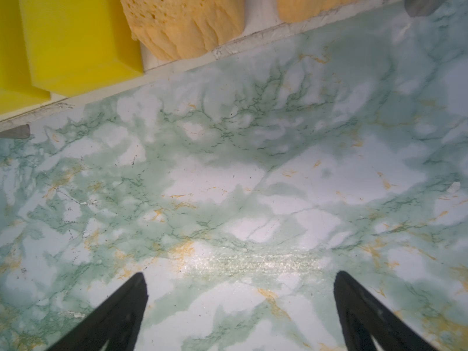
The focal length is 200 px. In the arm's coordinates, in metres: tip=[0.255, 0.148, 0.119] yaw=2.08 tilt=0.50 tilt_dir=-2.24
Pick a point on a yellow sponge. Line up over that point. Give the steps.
Yellow sponge: pixel (82, 48)
Spot straight below the gripper: (259, 221)
Gap right in the picture ≈ -0.104 m
Gap up in the picture ≈ 0.125 m
Picture right, in the arm's axes = (cos(yaw), sin(yaw)) = (cos(2.08), sin(2.08)) = (-0.487, 0.873)
Picture up, in the arm's axes = (-sin(yaw), cos(yaw)) = (-0.873, -0.487)
Move = gap right · picture right + gap up · picture up = -0.104 · (-0.487, 0.873) + 0.125 · (-0.873, -0.487) = (-0.058, -0.152) m
New position = tip + move = (0.255, 0.148) + (-0.058, -0.152) = (0.197, -0.004) m
Distance to move = √((-0.058)² + (-0.152)²) = 0.163 m
Lined up before the move (within 0.02 m)? 0.163 ≥ 0.02, so no
